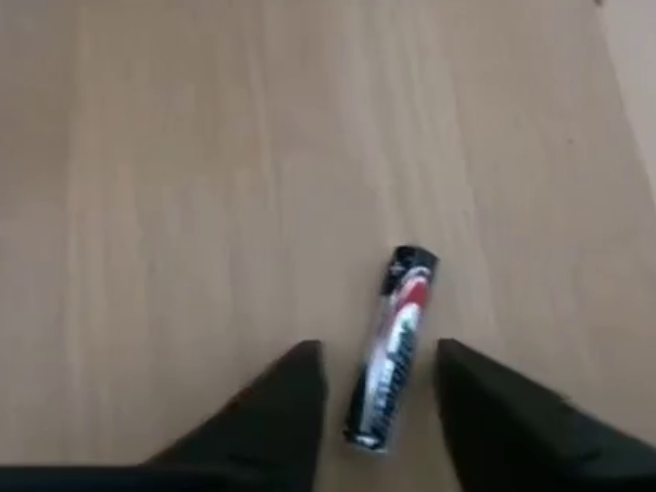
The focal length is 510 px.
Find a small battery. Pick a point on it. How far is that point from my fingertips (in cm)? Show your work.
Where the fingertips would meet: pixel (380, 358), depth ≈ 10.9 cm
Small battery: pixel (407, 288), depth ≈ 10.1 cm
Forward = object depth − fingertip depth = 10.1 − 10.9 = -0.8 cm
Right of the fingertips ≈ 0.4 cm
Down from the fingertips ≈ -1.5 cm
Total distance = √(forward² + right² + down²) = √((-0.8)² + 0.4² + (-1.5)²) = 1.7 cm
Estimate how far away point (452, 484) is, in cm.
9.7
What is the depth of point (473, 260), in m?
0.108
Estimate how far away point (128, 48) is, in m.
0.110
